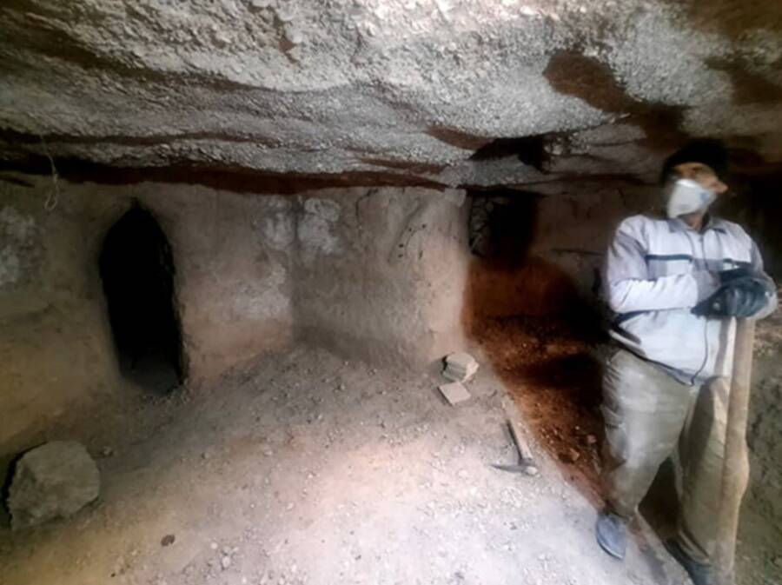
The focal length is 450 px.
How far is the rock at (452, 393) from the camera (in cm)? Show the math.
Edges: (447, 382), (461, 402)
Actual size ≈ 15.9 cm
Apparent size = √((461 − 447)² + (402 − 382)²) = 24 px
Depth = focal length × actual size / apparent size = 450 × 15.9 / 24 = 298.1 cm
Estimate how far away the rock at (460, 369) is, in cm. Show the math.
Edges: (442, 367), (478, 367)
Actual size ≈ 24.4 cm
Apparent size = 478 − 442 = 36 px
Depth = focal length × actual size / apparent size = 450 × 24.4 / 36 = 305.0 cm
